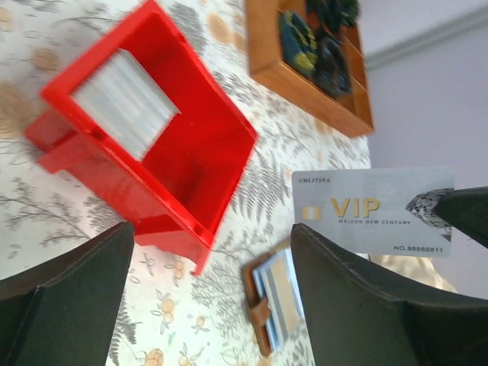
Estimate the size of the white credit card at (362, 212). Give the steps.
Physical span ≈ 7.1 cm
Edge pixels: (295, 212), (432, 212)
Span in the image = 432 − 295 = 137 px
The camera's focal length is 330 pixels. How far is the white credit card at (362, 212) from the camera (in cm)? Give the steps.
Depth = focal length × physical span ÷ span in the image = 330 × 7.1 ÷ 137 = 17.1 cm
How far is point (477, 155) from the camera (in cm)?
66.0
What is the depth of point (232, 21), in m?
0.44
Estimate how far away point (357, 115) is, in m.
0.62
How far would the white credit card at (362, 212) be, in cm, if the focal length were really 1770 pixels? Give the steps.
Depth = focal length × physical span ÷ span in the image = 1770 × 7.1 ÷ 137 = 91.7 cm
